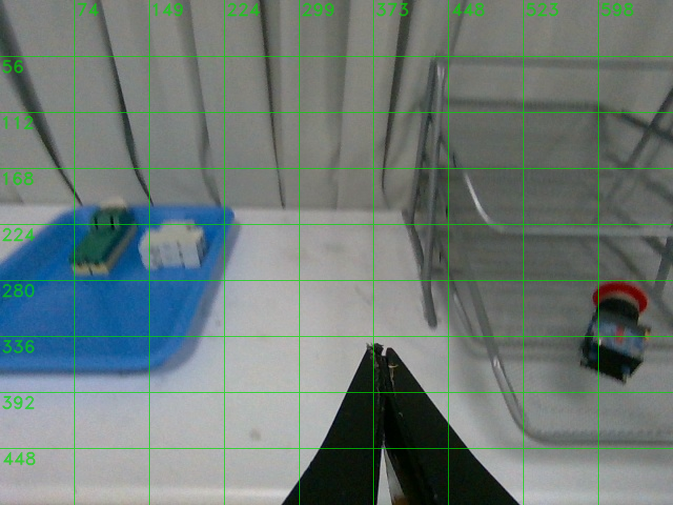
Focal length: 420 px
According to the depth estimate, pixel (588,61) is 56 centimetres from the camera.
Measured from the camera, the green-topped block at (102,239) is 56 centimetres away.
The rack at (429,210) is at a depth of 48 centimetres.
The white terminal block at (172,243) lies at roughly 54 centimetres from the camera.
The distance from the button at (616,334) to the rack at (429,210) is 23 centimetres.
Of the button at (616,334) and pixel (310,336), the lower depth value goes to the button at (616,334).
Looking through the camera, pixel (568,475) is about 34 centimetres away.
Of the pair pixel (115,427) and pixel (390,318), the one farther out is pixel (390,318).
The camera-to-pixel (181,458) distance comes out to 35 centimetres.
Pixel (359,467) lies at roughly 6 centimetres from the camera.
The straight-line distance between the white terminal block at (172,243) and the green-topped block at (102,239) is 11 centimetres.
